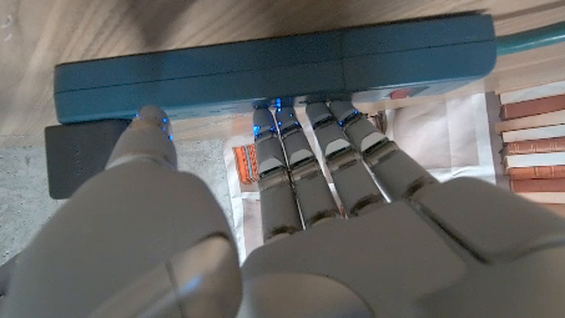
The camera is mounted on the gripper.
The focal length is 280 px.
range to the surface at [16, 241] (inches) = 27.6
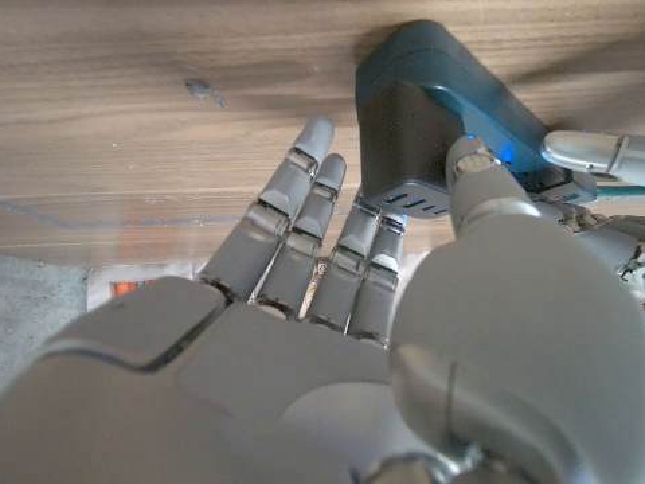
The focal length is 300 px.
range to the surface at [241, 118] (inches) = 8.0
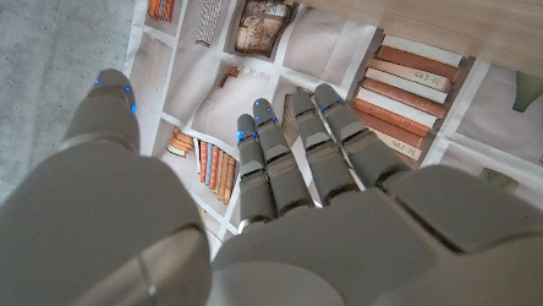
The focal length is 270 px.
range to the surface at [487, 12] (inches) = 10.9
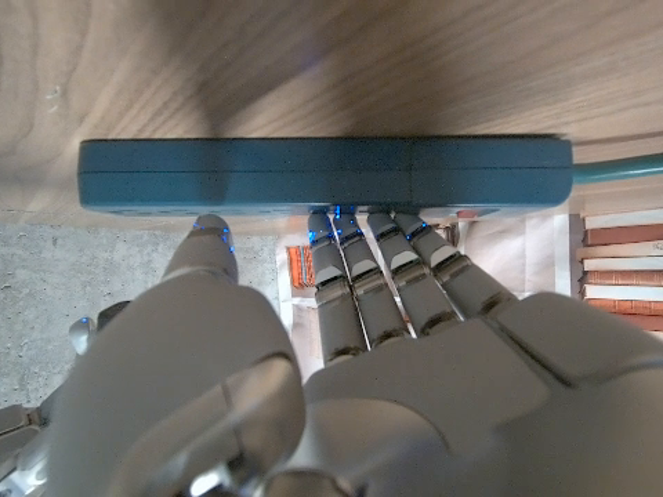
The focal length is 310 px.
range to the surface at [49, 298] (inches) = 28.6
